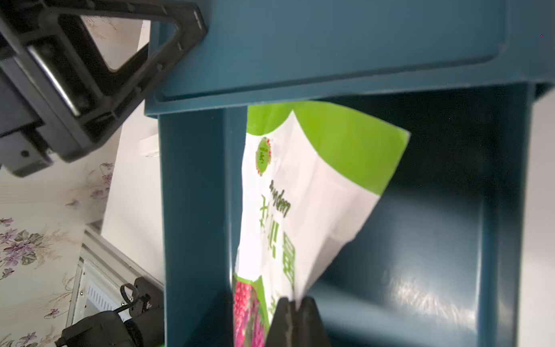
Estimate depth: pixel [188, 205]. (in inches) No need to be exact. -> Somewhere near 8 in.
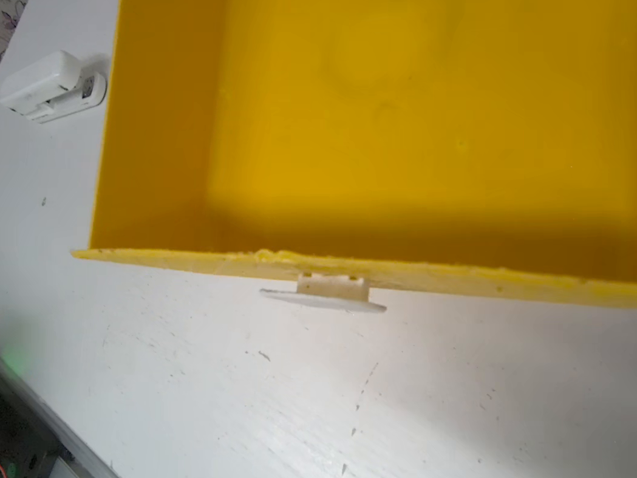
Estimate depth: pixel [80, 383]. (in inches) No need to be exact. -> Somewhere near 12 in.
